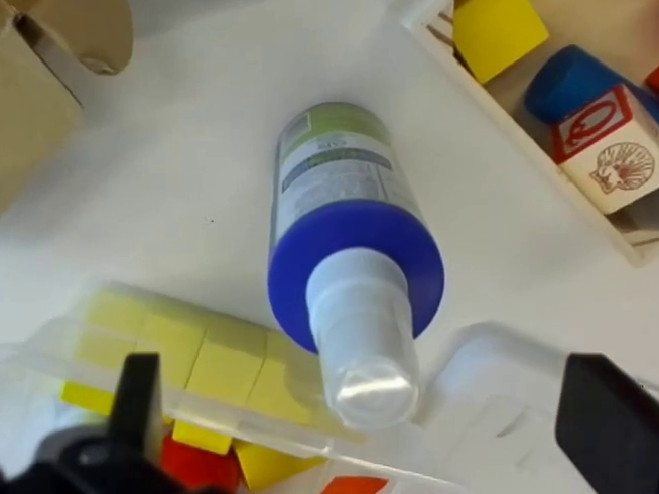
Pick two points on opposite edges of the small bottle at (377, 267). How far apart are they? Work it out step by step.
Actual size: about 5.0 cm
Endpoints: (269, 262), (444, 271)
Apparent size = sqrt((444 - 269)^2 + (271 - 262)^2) = 175 px
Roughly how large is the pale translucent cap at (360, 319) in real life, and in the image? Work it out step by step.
Actual size: about 5.0 cm
Endpoints: (350, 248), (376, 429)
Apparent size = sqrt((376 - 350)^2 + (429 - 248)^2) = 183 px
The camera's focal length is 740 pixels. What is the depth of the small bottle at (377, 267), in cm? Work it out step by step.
Depth = focal length * actual size / apparent size = 740 * 5.0 / 175 = 21.1 cm
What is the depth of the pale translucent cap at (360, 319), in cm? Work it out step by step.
Depth = focal length * actual size / apparent size = 740 * 5.0 / 183 = 20.2 cm
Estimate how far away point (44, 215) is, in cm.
36.6
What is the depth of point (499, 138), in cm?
33.0
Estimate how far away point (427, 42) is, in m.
0.258
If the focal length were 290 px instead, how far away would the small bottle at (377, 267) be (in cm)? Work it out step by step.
Depth = focal length * actual size / apparent size = 290 * 5.0 / 175 = 8.3 cm
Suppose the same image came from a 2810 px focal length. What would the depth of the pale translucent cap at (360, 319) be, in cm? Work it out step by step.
Depth = focal length * actual size / apparent size = 2810 * 5.0 / 183 = 76.8 cm
